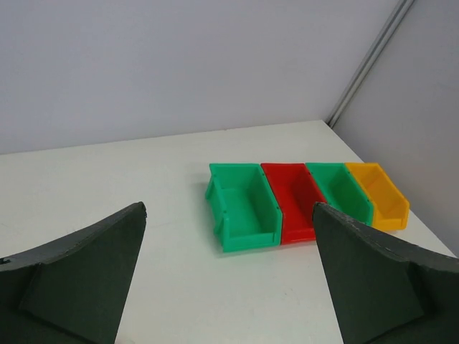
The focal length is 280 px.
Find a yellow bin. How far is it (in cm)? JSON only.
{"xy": [391, 206], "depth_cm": 71.7}
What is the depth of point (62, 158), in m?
0.597
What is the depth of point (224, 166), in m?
0.603
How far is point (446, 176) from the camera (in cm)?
75.1
